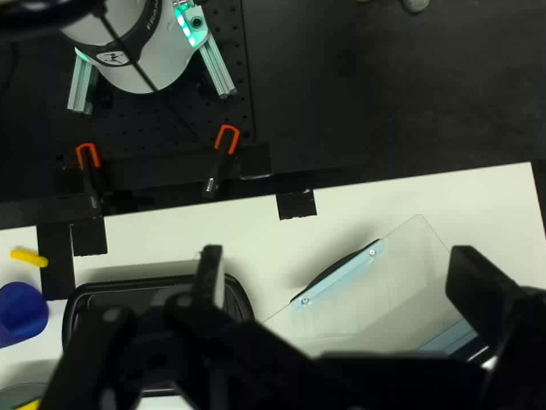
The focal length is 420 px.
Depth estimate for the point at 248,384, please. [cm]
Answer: Roughly 8.5 cm.
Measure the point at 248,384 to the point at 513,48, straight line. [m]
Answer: My estimate is 1.529 m.
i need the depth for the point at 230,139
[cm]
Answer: Close to 60.3 cm.
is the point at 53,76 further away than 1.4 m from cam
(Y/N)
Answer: N
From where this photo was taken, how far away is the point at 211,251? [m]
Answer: 0.149 m from the camera.
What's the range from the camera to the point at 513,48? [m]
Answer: 1.319 m, roughly.
